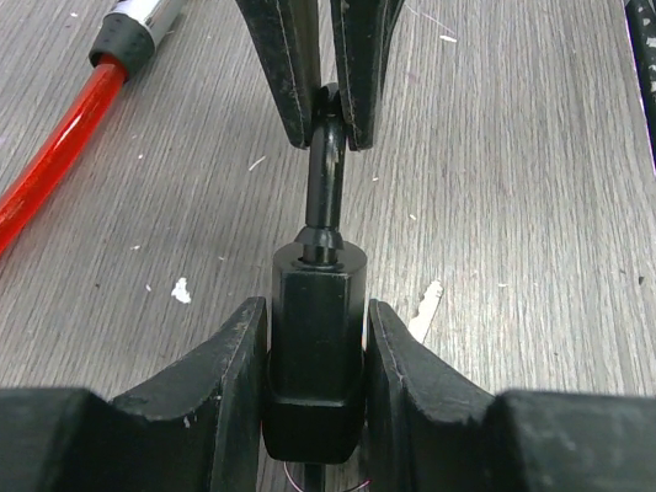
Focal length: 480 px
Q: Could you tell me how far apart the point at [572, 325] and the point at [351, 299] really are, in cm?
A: Somewhere around 11.3 cm.
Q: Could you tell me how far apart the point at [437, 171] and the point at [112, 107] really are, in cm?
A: Somewhere around 15.1 cm.
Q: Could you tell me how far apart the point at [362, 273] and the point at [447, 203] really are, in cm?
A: Somewhere around 10.2 cm.
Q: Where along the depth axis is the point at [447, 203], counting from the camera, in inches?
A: That's 8.0 in.
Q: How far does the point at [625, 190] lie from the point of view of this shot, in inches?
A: I'd estimate 8.3 in.
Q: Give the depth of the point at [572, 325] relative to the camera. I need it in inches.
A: I'd say 7.1 in.
